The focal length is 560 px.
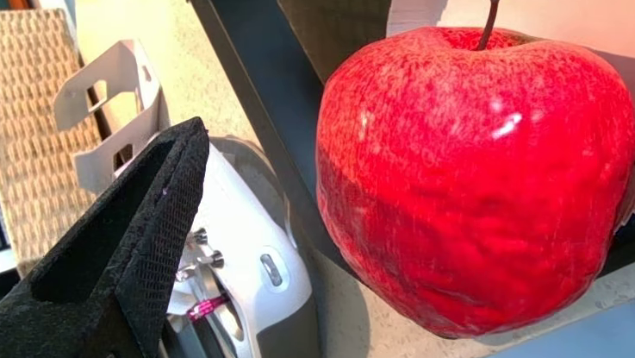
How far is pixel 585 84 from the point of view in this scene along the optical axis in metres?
0.100

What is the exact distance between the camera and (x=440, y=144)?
10.4 cm

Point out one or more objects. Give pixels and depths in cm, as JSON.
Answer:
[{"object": "glossy red apple", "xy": [474, 175], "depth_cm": 10.2}]

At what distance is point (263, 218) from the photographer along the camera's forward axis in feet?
1.041

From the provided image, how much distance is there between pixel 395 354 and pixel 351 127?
209mm

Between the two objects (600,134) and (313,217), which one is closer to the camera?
(600,134)

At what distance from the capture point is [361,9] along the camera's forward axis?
0.224m

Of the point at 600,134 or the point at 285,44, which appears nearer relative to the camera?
the point at 600,134

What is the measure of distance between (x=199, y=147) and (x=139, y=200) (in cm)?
2.2

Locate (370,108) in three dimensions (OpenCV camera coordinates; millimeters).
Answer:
(11, -14, 111)

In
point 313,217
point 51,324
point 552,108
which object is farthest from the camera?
point 313,217

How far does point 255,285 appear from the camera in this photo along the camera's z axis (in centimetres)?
30.3

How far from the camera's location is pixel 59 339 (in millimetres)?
72

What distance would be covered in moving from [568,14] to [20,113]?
2.637 feet

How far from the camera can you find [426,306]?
122 mm

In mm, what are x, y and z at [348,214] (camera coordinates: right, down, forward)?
(7, 8, 125)

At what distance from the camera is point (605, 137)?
10.1cm

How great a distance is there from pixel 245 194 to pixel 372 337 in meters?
0.108
